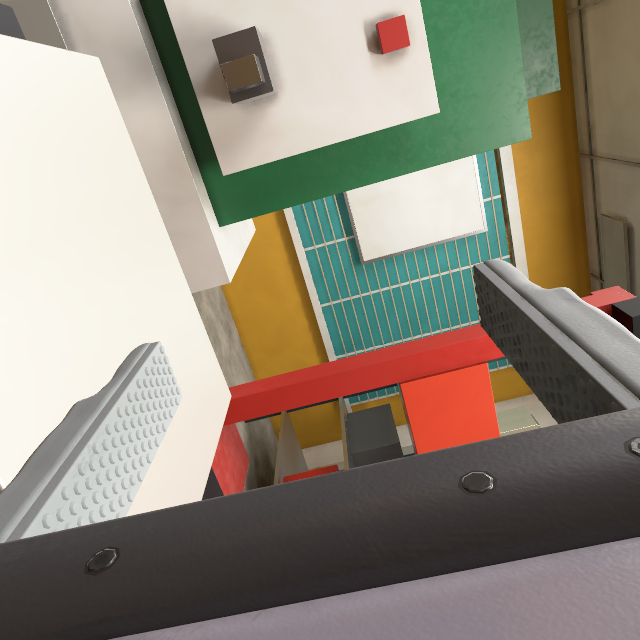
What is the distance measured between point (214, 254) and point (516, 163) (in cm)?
331.6

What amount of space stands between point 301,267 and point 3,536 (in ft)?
15.464

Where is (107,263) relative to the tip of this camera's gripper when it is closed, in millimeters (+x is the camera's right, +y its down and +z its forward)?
(-129, -39, 131)

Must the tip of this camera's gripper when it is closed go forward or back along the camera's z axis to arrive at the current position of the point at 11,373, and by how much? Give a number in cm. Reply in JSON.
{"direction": "forward", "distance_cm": 2.4}

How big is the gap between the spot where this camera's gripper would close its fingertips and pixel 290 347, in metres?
4.989

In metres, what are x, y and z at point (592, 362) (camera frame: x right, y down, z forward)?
(0.054, 0.008, 0.105)

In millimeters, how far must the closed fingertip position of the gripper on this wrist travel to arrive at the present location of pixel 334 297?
4771

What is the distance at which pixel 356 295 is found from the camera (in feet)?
16.202

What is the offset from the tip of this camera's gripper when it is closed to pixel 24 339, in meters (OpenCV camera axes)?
(-0.126, 0.003, 0.038)

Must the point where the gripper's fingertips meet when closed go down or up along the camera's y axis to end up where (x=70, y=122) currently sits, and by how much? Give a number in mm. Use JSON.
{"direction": "up", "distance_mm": 124}

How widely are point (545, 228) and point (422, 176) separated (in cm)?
125.6

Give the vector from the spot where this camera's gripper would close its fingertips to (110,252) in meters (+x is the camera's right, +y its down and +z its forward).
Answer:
(-0.130, -0.047, 0.138)

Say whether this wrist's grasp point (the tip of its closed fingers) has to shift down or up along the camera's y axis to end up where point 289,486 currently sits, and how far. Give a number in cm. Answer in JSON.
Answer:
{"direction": "down", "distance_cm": 1.9}

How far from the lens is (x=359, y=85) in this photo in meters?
1.951

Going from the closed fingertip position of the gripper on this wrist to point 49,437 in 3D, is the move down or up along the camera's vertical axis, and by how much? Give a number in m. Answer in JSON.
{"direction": "down", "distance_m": 0.025}

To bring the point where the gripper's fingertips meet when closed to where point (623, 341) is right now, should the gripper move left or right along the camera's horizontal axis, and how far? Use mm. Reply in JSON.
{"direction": "right", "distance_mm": 62}

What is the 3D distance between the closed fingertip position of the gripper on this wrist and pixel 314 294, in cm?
470.2

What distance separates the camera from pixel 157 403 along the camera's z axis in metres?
0.169

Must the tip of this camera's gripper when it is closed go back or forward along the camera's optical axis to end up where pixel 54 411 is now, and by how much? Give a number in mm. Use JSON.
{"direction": "forward", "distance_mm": 45}

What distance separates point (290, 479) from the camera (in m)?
3.731
